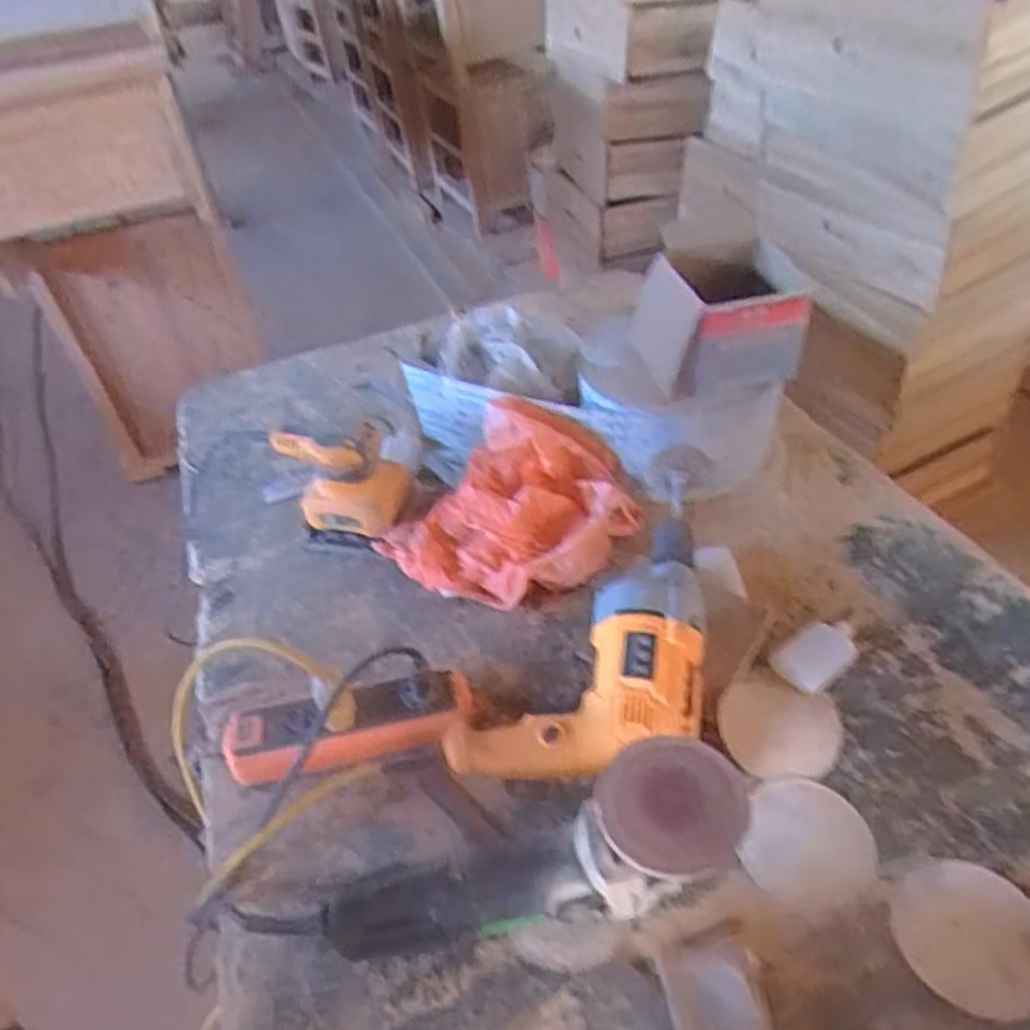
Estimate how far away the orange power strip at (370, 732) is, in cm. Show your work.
Edges: (221, 755), (472, 702)
Physical size ≈ 21.6 cm
Size in the image = √((472 − 221)² + (755 − 702)²) = 257 px
Focal length ≈ 760 px
Depth = focal length × physical size / size in the image = 760 × 21.6 / 257 = 63.9 cm
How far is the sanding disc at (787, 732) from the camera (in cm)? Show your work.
Edges: (717, 726), (843, 726)
Physical size ≈ 10.3 cm
Size in the image = 843 − 717 = 126 px
Depth = focal length × physical size / size in the image = 760 × 10.3 / 126 = 62.1 cm
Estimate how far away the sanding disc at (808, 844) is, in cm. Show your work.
Edges: (738, 849), (877, 850)
Physical size ≈ 10.2 cm
Size in the image = √((877 − 738)² + (850 − 849)²) = 139 px
Depth = focal length × physical size / size in the image = 760 × 10.2 / 139 = 55.8 cm
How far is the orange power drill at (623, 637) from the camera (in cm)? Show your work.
Edges: (682, 496), (447, 762)
Physical size ≈ 30.7 cm
Size in the image = √((682 − 447)² + (762 − 496)²) = 355 px
Depth = focal length × physical size / size in the image = 760 × 30.7 / 355 = 65.7 cm
